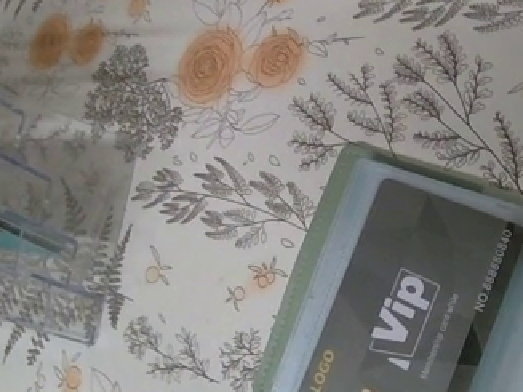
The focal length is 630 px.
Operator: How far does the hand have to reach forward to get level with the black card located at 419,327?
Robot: 87 mm forward.
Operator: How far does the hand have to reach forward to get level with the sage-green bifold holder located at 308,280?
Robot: 117 mm forward.
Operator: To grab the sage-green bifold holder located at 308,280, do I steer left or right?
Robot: I'd say right.
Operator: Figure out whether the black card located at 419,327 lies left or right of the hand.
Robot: The answer is right.
